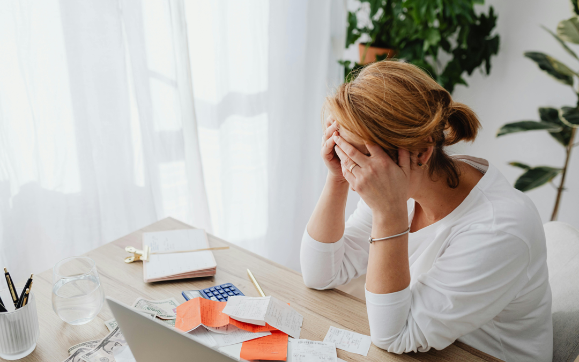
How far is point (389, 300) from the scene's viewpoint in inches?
33.6

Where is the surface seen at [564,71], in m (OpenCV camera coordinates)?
(1.33, -0.53, 1.92)

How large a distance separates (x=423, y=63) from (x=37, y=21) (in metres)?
1.77

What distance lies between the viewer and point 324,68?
94.0 inches

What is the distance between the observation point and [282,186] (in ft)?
7.54

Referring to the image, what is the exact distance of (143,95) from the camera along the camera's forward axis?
155 centimetres

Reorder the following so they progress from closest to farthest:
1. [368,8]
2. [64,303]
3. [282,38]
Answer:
[64,303] < [282,38] < [368,8]

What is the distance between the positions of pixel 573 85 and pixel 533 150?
1.44 feet

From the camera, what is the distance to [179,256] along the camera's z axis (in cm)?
112

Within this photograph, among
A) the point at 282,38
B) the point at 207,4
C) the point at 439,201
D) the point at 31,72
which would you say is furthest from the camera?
the point at 282,38

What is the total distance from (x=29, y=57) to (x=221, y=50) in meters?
0.81

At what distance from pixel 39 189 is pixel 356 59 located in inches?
82.4

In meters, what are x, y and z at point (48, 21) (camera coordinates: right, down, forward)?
(-0.76, -0.50, 1.24)

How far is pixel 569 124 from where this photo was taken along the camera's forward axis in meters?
1.85

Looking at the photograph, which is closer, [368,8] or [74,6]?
[74,6]

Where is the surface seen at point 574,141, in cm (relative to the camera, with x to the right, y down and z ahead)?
(154, -21, 214)

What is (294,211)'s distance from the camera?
2.42m

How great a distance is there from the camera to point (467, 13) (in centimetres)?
197

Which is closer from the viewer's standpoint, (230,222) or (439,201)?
(439,201)

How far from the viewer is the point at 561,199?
7.57ft

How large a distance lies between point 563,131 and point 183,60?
1902mm

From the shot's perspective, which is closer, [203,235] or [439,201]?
[439,201]

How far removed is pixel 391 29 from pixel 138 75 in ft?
4.67
